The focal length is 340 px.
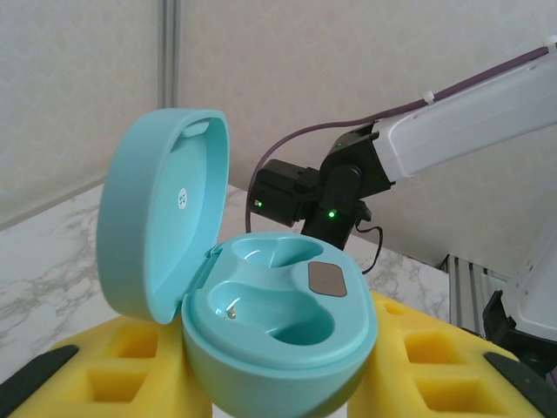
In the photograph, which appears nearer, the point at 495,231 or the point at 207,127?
the point at 207,127

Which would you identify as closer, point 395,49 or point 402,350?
point 402,350

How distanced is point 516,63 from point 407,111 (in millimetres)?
92

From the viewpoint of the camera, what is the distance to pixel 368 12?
0.59 meters

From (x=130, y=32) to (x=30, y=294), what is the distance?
1.676 feet

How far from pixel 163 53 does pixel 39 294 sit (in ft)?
1.83

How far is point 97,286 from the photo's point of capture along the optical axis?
1.587 ft

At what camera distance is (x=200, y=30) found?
2.399 feet

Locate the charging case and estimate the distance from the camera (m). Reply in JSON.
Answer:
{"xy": [270, 339], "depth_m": 0.059}

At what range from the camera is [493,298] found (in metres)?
0.43

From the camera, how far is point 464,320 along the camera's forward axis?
1.871 ft

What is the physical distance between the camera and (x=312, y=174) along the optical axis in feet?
1.32

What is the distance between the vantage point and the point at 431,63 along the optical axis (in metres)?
0.59

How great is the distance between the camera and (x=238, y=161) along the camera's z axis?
0.84 m

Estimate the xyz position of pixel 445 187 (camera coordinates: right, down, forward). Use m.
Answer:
(0.335, -0.041, 0.672)

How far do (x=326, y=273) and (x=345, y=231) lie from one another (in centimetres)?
32.0

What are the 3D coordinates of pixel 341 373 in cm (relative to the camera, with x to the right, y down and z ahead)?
(1.1, 2.8, 5.7)

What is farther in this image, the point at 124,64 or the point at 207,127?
the point at 124,64
